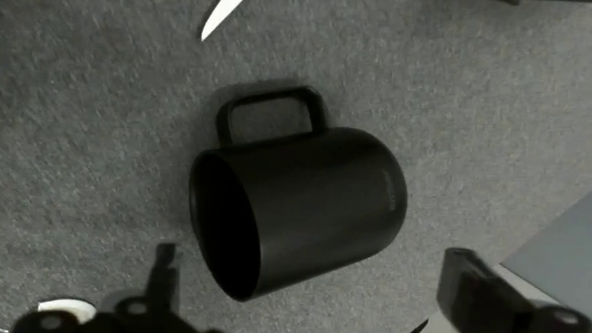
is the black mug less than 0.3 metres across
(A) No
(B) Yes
(B)
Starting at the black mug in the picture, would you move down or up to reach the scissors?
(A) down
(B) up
(B)
